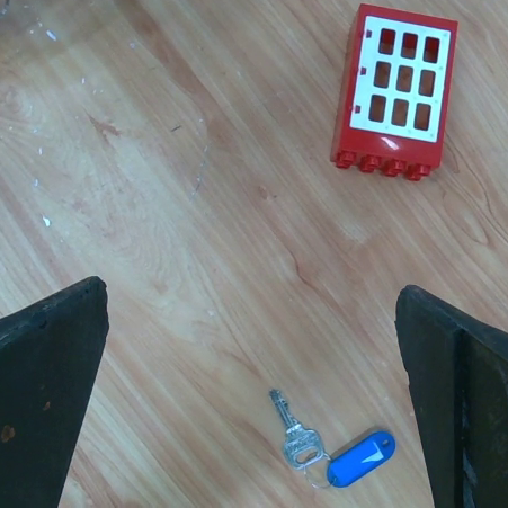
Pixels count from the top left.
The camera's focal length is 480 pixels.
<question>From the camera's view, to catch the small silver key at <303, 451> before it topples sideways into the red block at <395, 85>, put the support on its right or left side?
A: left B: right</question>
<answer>B</answer>
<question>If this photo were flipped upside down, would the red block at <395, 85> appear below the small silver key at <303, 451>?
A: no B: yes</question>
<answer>B</answer>
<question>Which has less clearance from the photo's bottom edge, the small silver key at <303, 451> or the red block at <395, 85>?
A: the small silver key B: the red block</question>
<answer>A</answer>
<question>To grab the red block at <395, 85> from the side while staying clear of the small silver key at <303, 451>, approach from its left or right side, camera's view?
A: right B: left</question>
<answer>A</answer>
